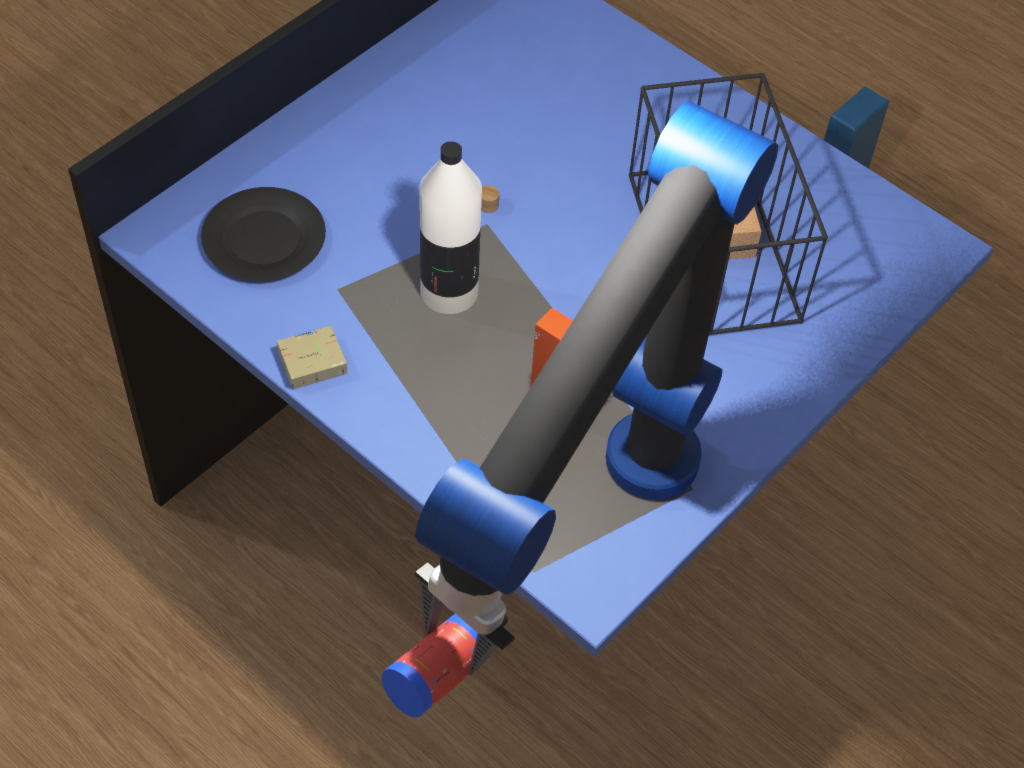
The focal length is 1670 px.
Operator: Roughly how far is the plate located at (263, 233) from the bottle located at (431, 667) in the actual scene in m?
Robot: 0.96 m
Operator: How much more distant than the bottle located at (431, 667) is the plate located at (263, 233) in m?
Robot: 0.73 m
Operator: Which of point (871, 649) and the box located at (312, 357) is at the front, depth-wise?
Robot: the box located at (312, 357)
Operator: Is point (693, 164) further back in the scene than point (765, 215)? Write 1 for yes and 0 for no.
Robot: 0
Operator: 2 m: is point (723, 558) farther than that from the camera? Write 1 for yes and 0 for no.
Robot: 1
